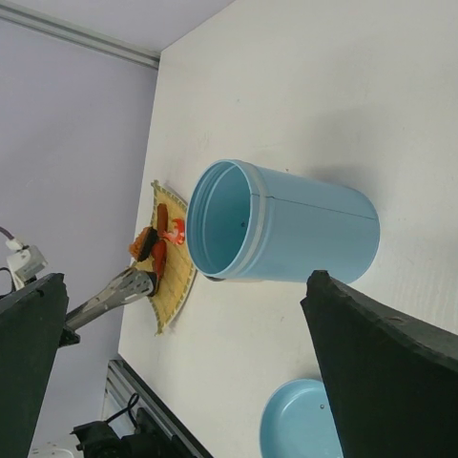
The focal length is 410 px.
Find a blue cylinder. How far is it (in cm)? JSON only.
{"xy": [279, 226], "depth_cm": 33.2}
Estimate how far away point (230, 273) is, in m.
0.35
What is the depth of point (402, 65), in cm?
38.9
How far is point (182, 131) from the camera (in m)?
0.79
